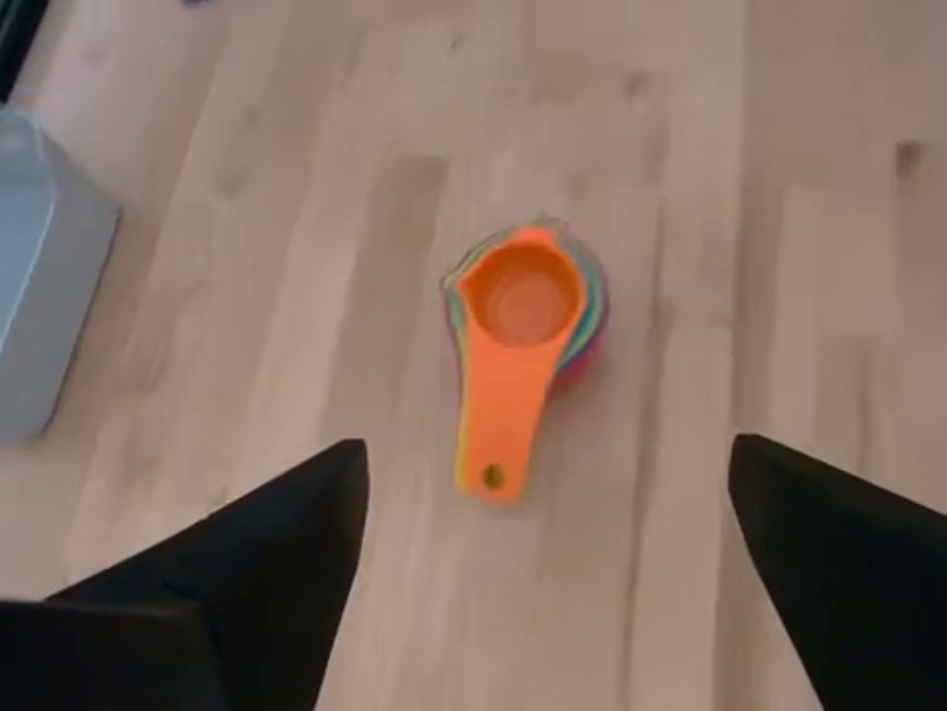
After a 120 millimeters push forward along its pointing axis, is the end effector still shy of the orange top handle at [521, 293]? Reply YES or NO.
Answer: YES
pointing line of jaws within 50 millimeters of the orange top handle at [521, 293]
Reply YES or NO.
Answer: YES
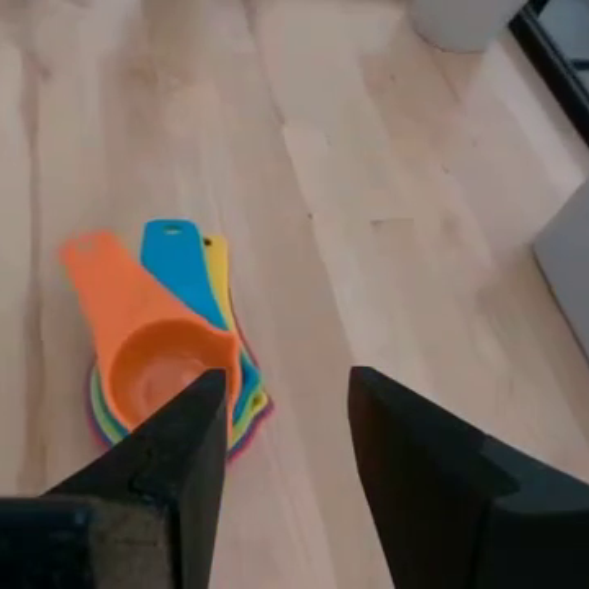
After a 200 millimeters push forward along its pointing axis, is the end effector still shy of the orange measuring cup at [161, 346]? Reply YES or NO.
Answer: NO
